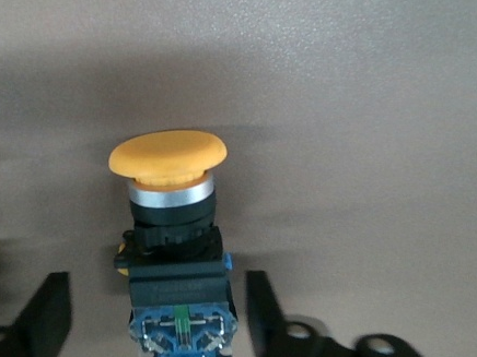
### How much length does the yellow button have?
39 millimeters

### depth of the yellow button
137 millimeters

